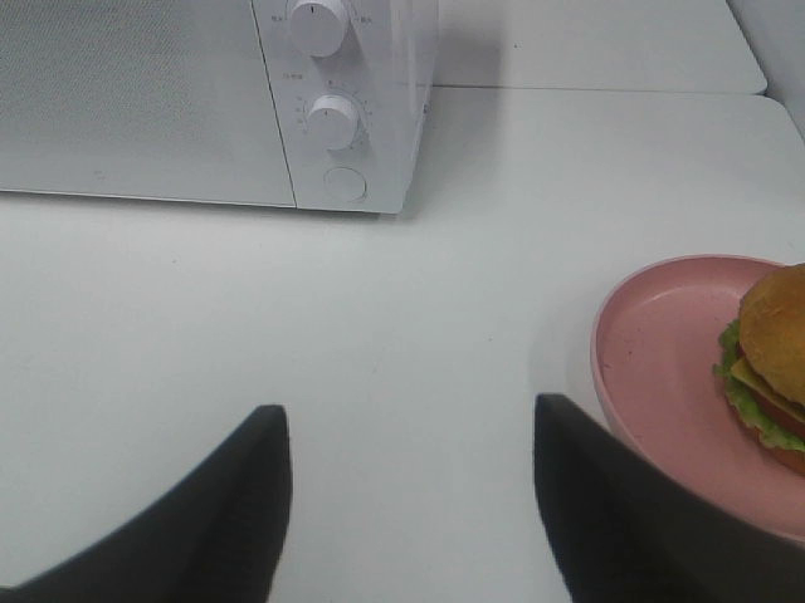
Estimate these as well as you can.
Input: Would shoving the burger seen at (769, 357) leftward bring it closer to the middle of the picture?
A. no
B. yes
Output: B
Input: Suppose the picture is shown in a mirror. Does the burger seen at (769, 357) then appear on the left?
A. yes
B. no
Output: A
